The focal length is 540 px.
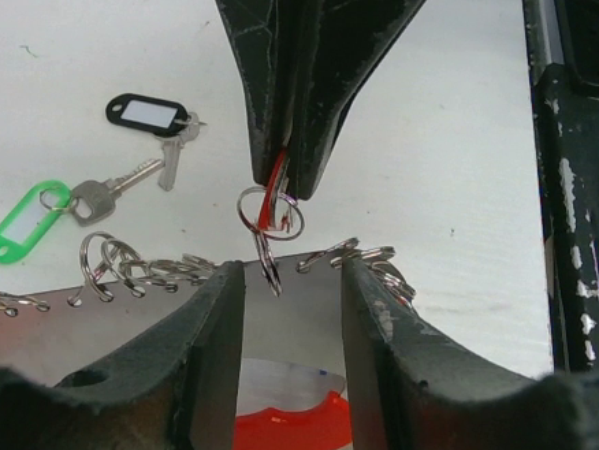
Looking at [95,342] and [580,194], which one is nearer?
[95,342]

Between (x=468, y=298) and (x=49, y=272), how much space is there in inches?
7.48

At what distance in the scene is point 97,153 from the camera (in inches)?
11.08

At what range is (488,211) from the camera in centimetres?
26.6

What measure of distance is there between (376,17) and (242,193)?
0.181 meters

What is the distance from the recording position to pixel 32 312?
161 millimetres

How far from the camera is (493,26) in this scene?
0.346 m

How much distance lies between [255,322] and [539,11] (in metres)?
0.310

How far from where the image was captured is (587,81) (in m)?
0.303

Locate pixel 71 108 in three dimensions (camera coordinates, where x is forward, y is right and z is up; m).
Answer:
(0.299, -0.129, 0.066)

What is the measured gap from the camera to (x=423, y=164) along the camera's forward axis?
11.07 inches

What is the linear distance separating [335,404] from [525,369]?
8.8cm

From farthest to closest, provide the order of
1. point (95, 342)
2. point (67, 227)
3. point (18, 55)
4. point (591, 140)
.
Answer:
point (18, 55), point (591, 140), point (67, 227), point (95, 342)

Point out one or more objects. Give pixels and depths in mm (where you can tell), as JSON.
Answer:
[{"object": "black-tagged key", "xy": [147, 116], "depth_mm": 292}, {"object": "keyring", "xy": [92, 201]}, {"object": "green-tagged key", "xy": [29, 225], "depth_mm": 256}]

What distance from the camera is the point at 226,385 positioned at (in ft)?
0.342

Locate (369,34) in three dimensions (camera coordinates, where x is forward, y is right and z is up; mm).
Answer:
(84, 11, 30)

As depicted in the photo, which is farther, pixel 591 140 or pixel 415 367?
pixel 591 140

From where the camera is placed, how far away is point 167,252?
250 mm
